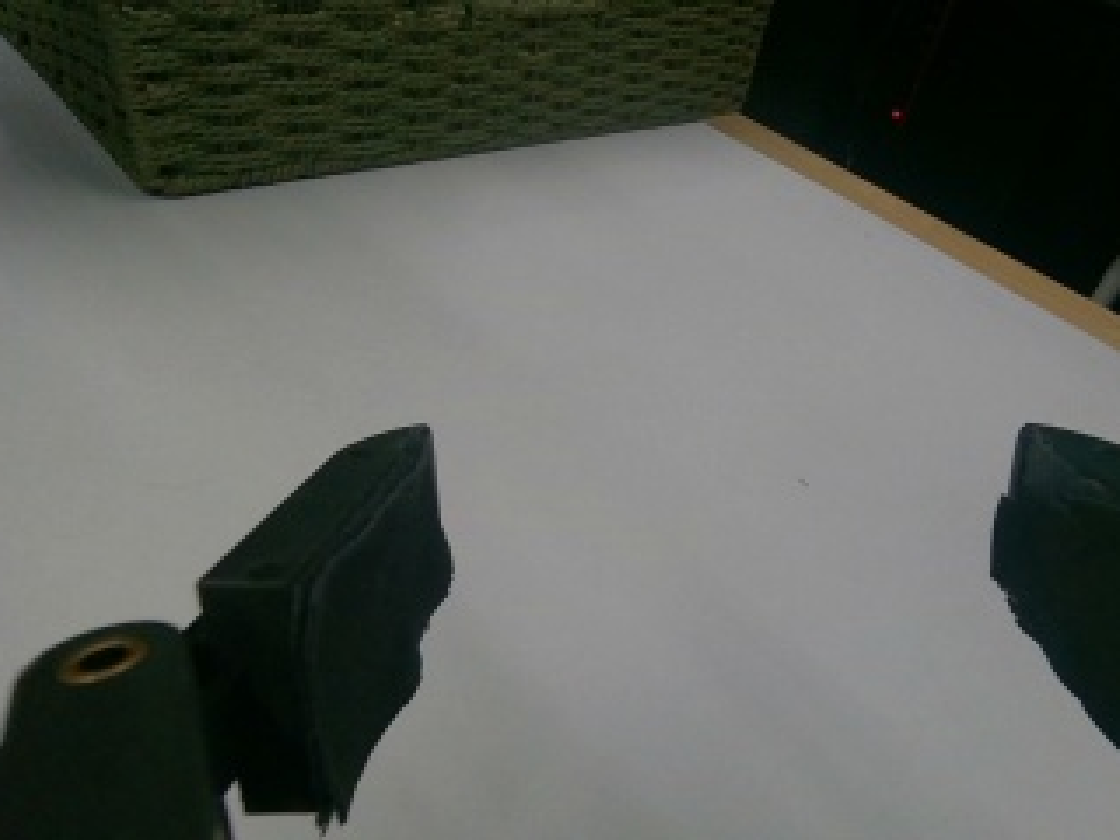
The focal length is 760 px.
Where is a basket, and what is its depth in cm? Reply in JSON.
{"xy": [229, 96], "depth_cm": 30.3}
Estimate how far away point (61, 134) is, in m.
0.32
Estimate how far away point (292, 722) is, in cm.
6.4
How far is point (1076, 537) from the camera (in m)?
0.08
